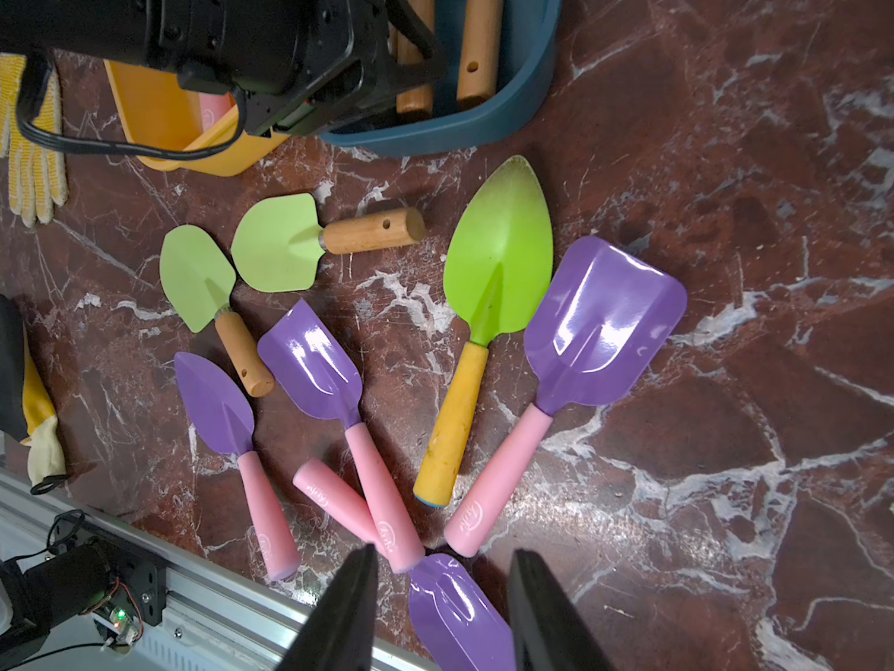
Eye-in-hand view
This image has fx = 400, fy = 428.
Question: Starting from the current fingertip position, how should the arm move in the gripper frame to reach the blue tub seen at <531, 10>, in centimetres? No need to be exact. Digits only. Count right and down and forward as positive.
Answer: (+5, -15, +25)

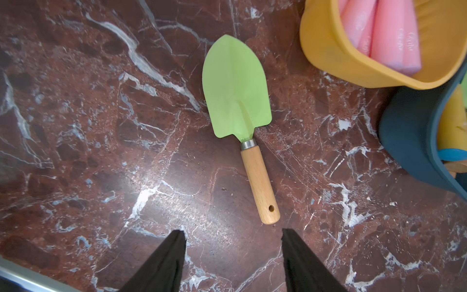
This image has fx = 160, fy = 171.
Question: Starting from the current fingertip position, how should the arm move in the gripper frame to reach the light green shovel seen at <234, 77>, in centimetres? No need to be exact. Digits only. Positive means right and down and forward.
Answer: (+0, -7, +13)

